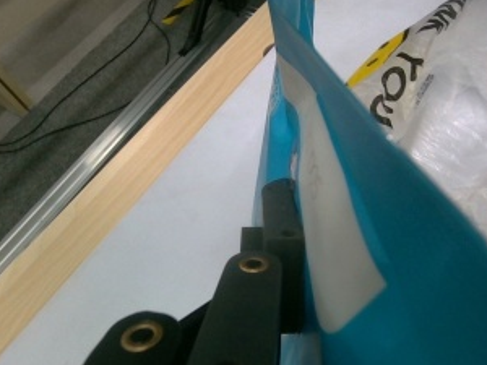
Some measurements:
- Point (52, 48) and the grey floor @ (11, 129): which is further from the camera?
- Point (52, 48).
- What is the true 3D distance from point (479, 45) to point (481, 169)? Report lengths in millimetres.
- Approx. 148 mm.
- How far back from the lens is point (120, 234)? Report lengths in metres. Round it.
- Approx. 0.37 m.
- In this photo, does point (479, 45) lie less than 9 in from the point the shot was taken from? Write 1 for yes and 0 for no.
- 0
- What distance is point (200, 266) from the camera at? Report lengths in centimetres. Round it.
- Approx. 34 cm.
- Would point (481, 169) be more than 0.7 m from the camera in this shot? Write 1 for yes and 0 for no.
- 0
